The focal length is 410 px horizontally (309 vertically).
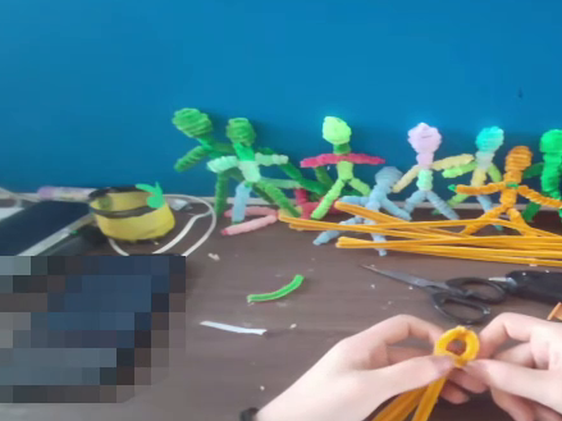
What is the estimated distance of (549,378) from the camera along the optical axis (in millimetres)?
157

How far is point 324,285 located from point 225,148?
214mm

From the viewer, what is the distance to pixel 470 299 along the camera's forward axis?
0.297 m

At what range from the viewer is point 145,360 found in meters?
0.347

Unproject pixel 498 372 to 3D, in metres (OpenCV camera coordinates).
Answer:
(0.106, 0.109, 0.175)

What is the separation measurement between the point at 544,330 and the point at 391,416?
0.104 m

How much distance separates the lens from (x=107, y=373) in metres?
0.340

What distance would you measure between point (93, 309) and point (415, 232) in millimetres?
271

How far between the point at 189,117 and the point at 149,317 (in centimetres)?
24.1

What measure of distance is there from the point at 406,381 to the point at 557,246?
25.8cm

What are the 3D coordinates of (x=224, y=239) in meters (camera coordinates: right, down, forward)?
(-0.051, 0.041, 0.461)

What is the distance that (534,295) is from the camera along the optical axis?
0.274 metres

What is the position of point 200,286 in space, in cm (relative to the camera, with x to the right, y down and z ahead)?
(-6.6, 9.0, 39.9)

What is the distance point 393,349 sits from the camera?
0.729ft

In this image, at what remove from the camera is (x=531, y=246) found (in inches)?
13.30

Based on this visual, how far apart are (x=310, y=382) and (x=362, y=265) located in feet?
0.634

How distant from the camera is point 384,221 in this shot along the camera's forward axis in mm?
410

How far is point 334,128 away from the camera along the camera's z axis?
411 millimetres
